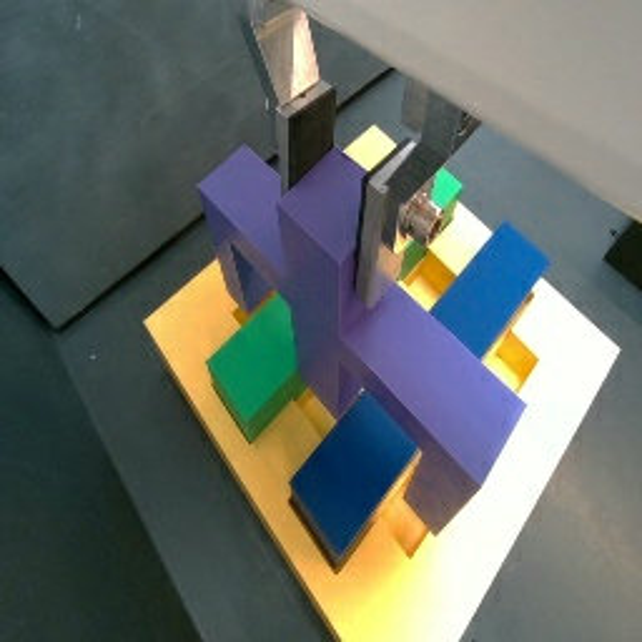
<question>So is the spot at pixel x=437, y=399 further from the camera than 25 cm, would you say? Return a boolean.</question>
<answer>false</answer>
<question>Quick one: depth of the spot at pixel x=354, y=500? Roughly is fine.</question>
<answer>20 cm</answer>
<question>Which sits closer to the camera, the spot at pixel x=525, y=608 or the spot at pixel x=116, y=229, in this frame?</question>
<answer>the spot at pixel x=525, y=608</answer>
<question>How far are the spot at pixel x=575, y=588 and the spot at pixel x=116, y=229 from each other? Roughly is fine.</question>
<answer>39 cm</answer>
<question>Would you say the spot at pixel x=575, y=588 or the spot at pixel x=344, y=194 is farther from the camera?</question>
<answer>the spot at pixel x=575, y=588</answer>
<question>What is the depth value of the spot at pixel x=121, y=257? Roughly is fine.</question>
<answer>33 cm</answer>
<question>Estimate the true distance between the spot at pixel x=525, y=608 and the spot at pixel x=437, y=399. Roughly is fine.</question>
<answer>19 cm</answer>
